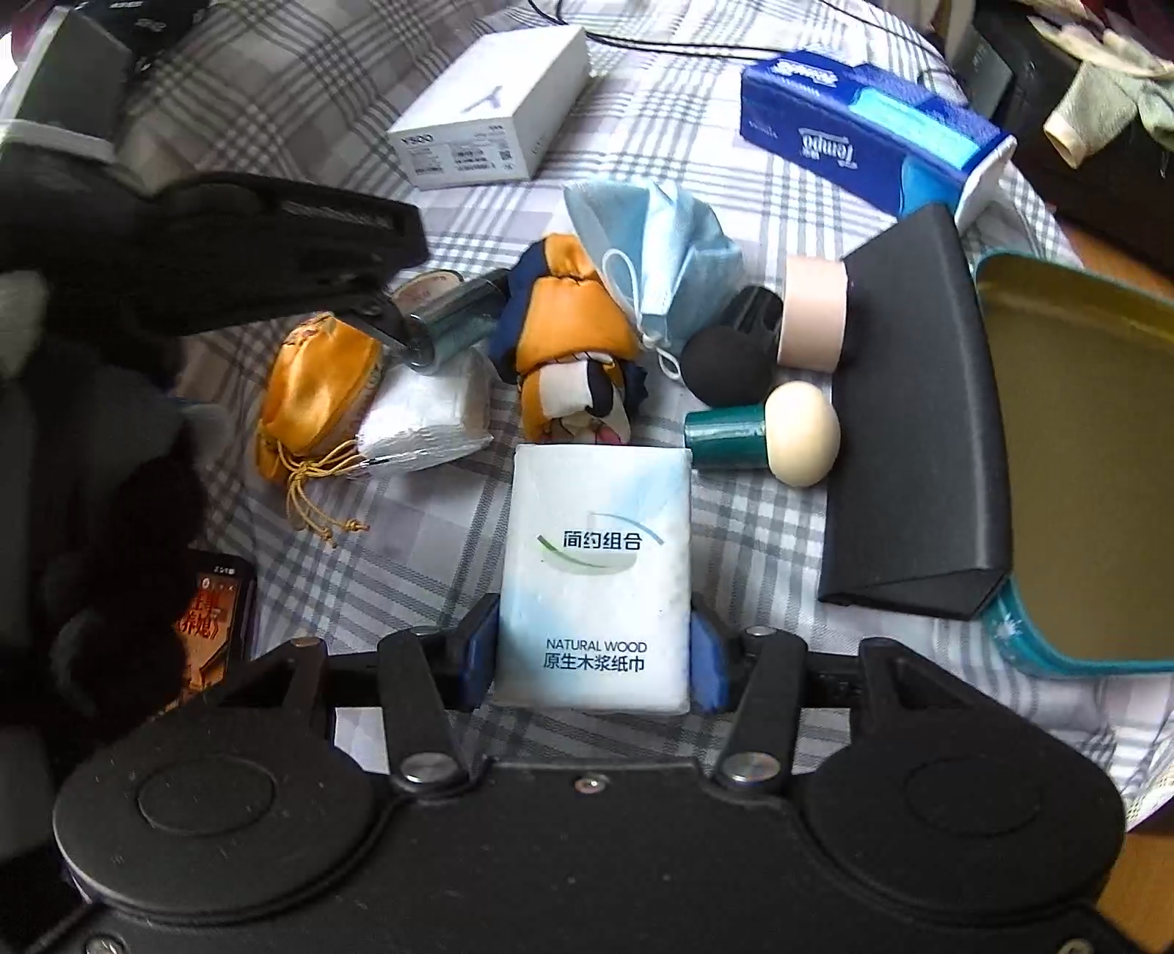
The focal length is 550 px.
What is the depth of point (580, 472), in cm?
13.3
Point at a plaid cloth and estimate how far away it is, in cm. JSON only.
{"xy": [279, 87], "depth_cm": 24.2}
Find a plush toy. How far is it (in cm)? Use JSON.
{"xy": [564, 343], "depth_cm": 20.0}
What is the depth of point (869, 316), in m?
0.200
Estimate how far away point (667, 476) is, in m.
0.132
